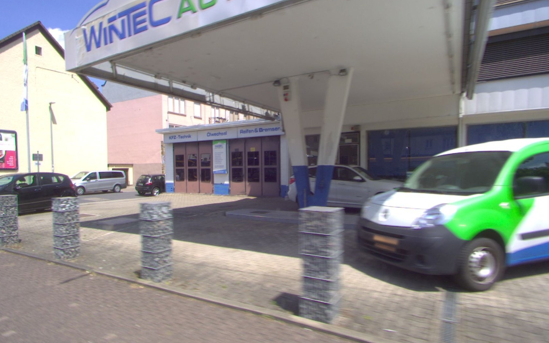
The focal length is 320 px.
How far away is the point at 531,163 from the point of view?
181 inches

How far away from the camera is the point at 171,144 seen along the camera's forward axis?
21003 millimetres

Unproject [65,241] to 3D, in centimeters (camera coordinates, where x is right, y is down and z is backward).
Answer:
(-351, 113, -523)

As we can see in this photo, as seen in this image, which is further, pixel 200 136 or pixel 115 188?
pixel 115 188

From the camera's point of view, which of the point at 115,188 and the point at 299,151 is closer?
the point at 299,151

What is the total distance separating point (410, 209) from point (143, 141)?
38.1m

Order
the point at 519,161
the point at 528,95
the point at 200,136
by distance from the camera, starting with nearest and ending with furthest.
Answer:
1. the point at 519,161
2. the point at 528,95
3. the point at 200,136

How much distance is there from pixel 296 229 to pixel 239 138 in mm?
10842

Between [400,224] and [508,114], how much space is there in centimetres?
1021

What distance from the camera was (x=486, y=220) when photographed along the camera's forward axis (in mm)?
3630

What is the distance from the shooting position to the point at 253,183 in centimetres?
1774

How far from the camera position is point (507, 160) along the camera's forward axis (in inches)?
158

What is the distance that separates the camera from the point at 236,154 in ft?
64.9

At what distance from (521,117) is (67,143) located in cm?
3070

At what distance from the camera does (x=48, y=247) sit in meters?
6.24

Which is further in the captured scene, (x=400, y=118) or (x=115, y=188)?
(x=115, y=188)

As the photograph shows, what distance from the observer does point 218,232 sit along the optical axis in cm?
746

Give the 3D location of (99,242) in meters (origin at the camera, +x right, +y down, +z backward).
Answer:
(-3.66, 1.42, -6.51)

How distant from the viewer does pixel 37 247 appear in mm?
6247

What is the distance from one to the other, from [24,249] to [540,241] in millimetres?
8374

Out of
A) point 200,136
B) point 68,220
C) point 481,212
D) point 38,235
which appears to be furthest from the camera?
point 200,136

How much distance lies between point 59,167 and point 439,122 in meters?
28.2

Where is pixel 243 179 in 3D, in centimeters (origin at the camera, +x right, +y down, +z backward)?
(-176, 46, -1807)
